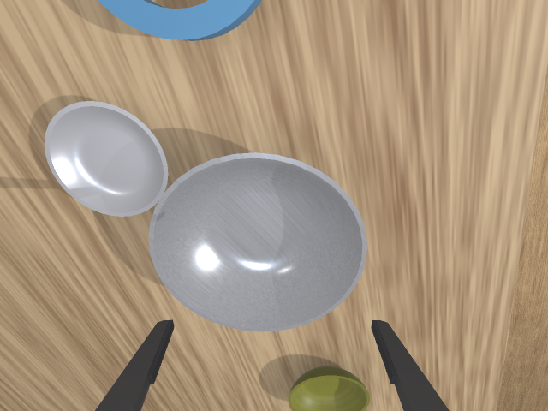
- Quick one: depth of the spot at pixel (452,268) (mm)? Leave out the unit.
= 246
- How far apart are the bowl near (258,241) and the spot at pixel (403,81) in real space, point to point (mm)? Leave out the unit.
= 146
- What's the z-distance of the bowl near (258,241) from the camera (mm)? Leave out the unit.
= 234
- distance camera the spot at pixel (32,360)
(Unit: mm) Leave out the unit.
= 316
- The spot at pixel (139,149) — depth (mm)? Leave out the unit.
= 202
